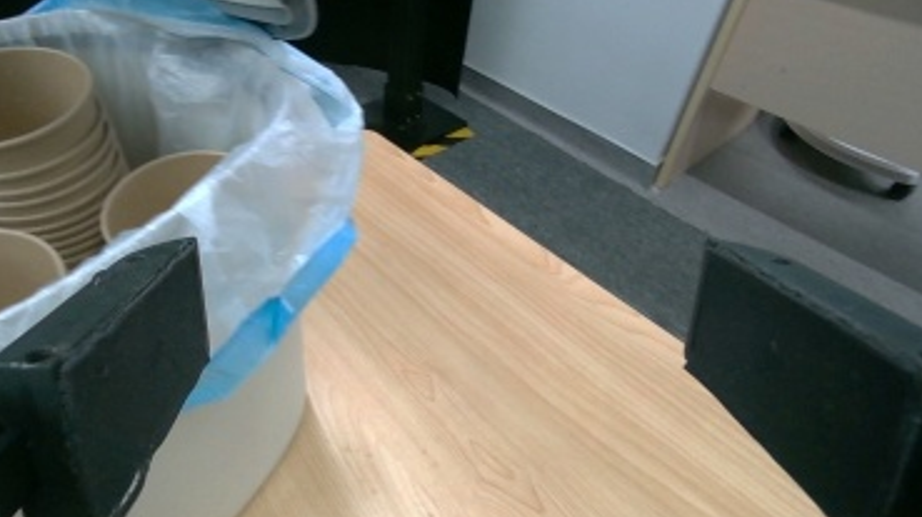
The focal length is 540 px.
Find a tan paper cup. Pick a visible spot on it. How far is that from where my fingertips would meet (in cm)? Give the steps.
Where the fingertips would meet: at (441, 266), depth ≈ 11.2 cm
Tan paper cup: at (158, 181), depth ≈ 26.1 cm
Forward = object depth − fingertip depth = 26.1 − 11.2 = 14.9 cm
Right of the fingertips ≈ -12.4 cm
Down from the fingertips ≈ -3.0 cm
Straight-line distance = √(forward² + right² + down²) = √(14.9² + (-12.4)² + (-3.0)²) = 19.6 cm
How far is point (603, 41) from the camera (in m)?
1.479
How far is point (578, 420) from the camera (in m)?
0.379
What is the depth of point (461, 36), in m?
1.564
